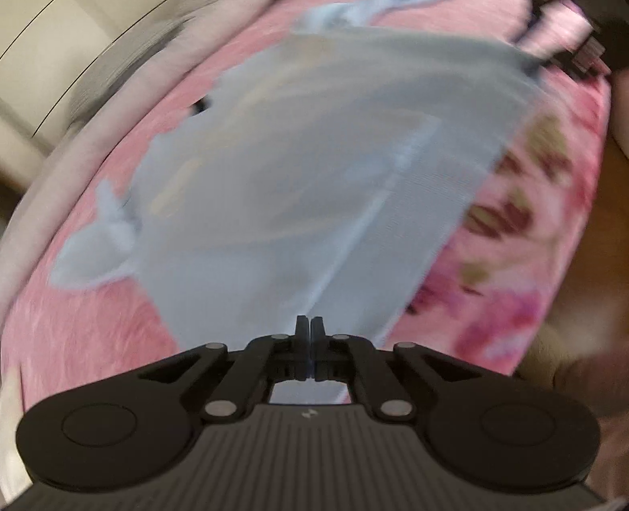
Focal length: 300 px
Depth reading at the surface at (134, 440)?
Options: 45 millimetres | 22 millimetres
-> 45 millimetres
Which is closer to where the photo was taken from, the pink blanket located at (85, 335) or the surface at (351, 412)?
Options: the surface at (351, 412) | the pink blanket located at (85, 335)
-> the surface at (351, 412)
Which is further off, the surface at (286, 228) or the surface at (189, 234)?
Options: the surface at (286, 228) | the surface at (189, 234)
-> the surface at (189, 234)
